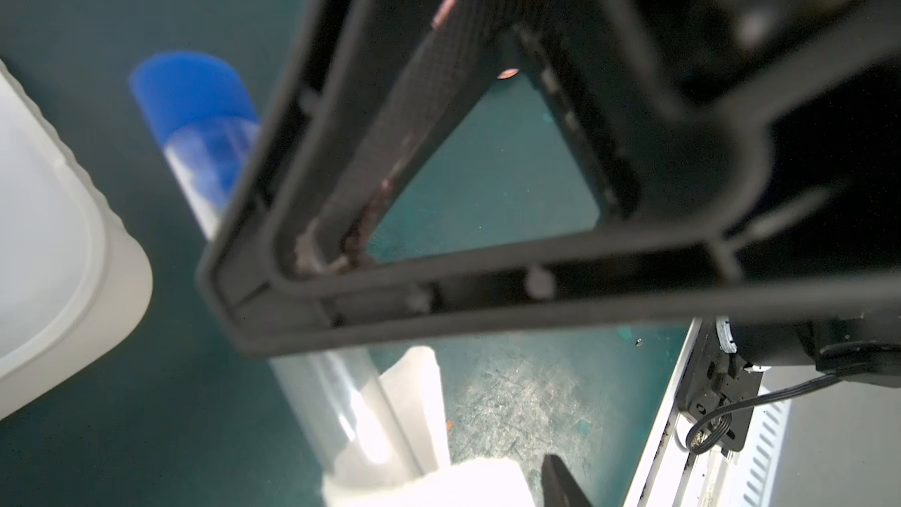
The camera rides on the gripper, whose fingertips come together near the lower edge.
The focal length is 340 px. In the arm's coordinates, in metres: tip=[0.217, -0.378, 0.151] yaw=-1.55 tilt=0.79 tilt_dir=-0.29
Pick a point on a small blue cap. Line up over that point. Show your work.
Small blue cap: at (195, 94)
Where the gripper would land: (412, 429)
Gap right in the image ~ -0.060 m
Gap up in the image ~ 0.063 m
Image right, in the arm's axes = (cos(yaw), sin(yaw)) = (cos(-1.55), sin(-1.55)) = (0.021, -1.000)
Image up, in the arm's axes = (-sin(yaw), cos(yaw)) = (1.000, 0.021)
Move = gap right * image right + gap up * image up = -0.060 * (0.021, -1.000) + 0.063 * (1.000, 0.021) = (0.062, 0.061) m
Goal = tip + move = (0.217, -0.378) + (0.062, 0.061) = (0.279, -0.317) m
Length of the move = sqrt(0.062**2 + 0.061**2) = 0.087 m
Lined up to begin with (within 0.02 m)? 0.087 >= 0.02, so no
